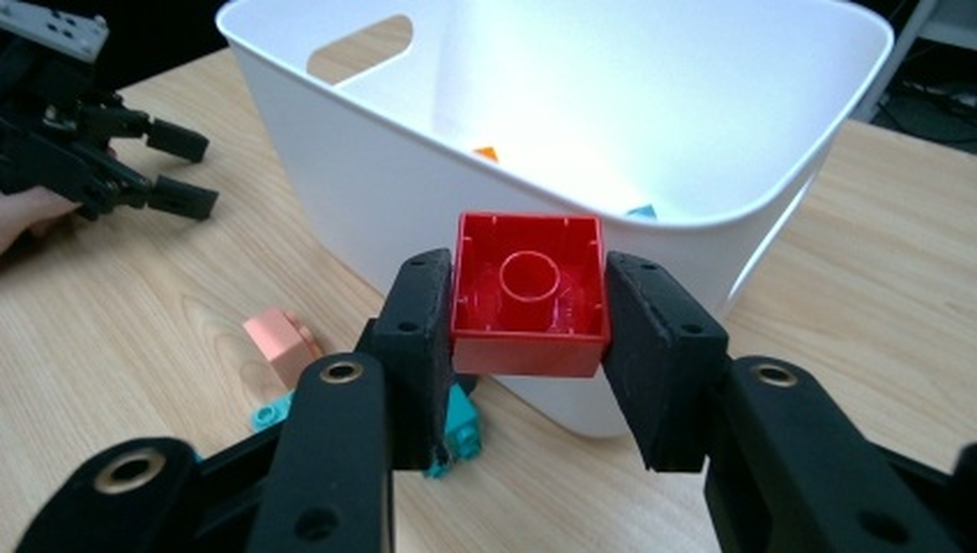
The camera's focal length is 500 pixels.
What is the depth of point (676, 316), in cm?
7.8
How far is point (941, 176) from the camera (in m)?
0.365
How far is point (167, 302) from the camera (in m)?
0.312
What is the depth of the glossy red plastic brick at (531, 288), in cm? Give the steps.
True size ≈ 3.4 cm
Edge pixels: (529, 375), (534, 216)
Apparent size = sqrt((534 - 529)^2 + (375 - 216)^2) = 159 px
Depth = focal length * true size / apparent size = 500 * 3.4 / 159 = 10.7 cm
